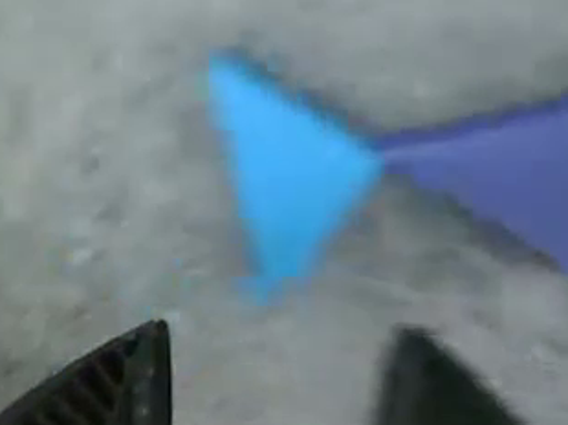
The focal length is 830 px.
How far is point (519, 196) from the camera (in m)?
0.143
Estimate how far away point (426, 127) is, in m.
0.147
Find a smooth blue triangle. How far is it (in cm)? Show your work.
Location: (301, 171)
Edges: (231, 178), (368, 144)
Size in the image = √((368 - 231)² + (178 - 144)²) = 141 px
Real size ≈ 2.5 cm
Depth = focal length × real size / size in the image = 830 × 2.5 / 141 = 14.7 cm
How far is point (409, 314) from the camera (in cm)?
16.6
